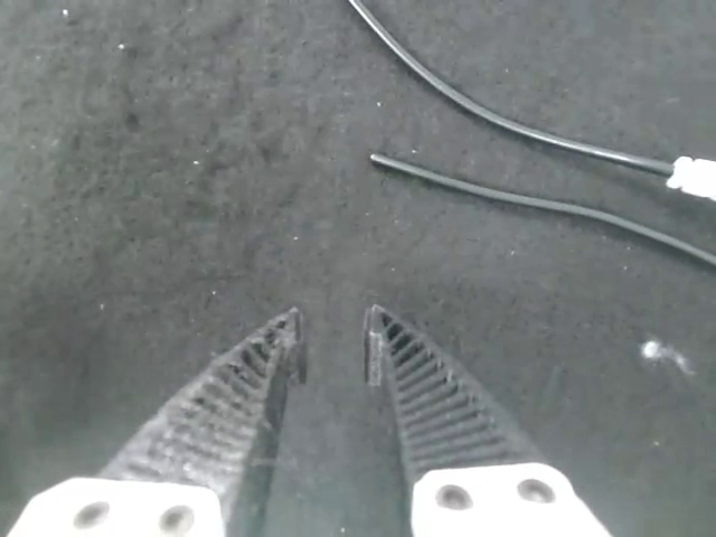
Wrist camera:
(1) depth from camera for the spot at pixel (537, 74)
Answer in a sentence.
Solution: The distance between the lens and the spot at pixel (537, 74) is 0.150 meters.
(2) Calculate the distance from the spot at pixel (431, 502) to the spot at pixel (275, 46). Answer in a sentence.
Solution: distance from the spot at pixel (431, 502) to the spot at pixel (275, 46) is roughly 0.138 meters
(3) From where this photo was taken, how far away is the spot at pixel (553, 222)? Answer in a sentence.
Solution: By my estimate, the spot at pixel (553, 222) is 0.147 meters from the camera.
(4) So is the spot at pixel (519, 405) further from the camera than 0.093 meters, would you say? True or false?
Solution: true
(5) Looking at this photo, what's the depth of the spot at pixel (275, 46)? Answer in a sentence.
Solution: The z-distance from the camera to the spot at pixel (275, 46) is 0.159 meters.
